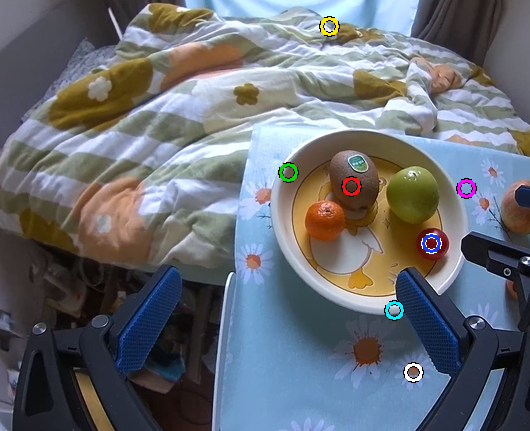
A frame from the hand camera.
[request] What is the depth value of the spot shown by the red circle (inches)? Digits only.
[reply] 8.8
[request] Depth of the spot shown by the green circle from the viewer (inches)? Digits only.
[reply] 9.6
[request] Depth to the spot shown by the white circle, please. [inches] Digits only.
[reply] 6.7
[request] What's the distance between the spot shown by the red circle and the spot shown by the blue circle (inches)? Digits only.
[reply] 3.7
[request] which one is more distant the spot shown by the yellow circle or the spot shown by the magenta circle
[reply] spot shown by the yellow circle
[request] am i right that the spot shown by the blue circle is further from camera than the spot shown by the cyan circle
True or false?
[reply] true
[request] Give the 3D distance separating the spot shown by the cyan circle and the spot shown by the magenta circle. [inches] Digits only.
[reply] 8.4
